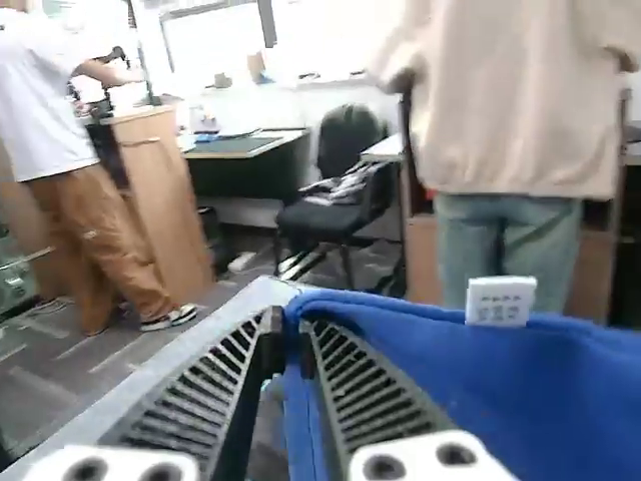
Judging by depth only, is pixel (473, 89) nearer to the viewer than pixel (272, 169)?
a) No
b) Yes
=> b
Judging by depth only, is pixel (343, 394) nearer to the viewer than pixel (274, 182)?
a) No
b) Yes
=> b
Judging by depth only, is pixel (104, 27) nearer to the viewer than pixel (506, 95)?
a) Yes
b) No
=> b
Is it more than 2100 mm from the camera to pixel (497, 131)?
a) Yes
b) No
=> b
